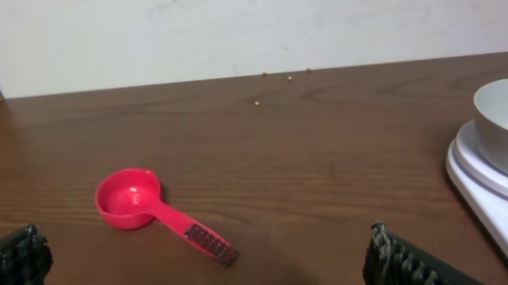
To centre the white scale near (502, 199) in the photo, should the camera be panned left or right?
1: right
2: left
1
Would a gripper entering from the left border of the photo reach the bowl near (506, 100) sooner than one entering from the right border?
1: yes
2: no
2
